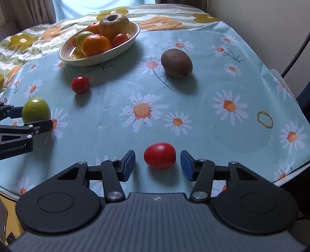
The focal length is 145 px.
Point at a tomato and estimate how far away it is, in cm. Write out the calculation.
Pixel: (160, 155)
Edges: (143, 155), (176, 155)
Apparent span = 176 - 143 = 33 px
Physical span ≈ 3.1 cm
Depth = focal length * physical span / apparent span = 145 * 3.1 / 33 = 13.6 cm
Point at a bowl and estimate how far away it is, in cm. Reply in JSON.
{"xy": [124, 47], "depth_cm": 24.8}
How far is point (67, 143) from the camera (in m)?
0.177
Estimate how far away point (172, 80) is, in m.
0.233
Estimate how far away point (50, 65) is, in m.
0.284
